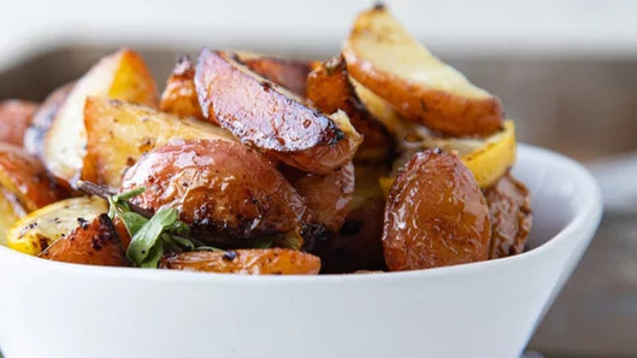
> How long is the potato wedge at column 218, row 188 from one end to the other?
1.6 inches
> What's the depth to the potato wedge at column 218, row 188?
12.9 inches
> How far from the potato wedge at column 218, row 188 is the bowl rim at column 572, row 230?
3.3 inches
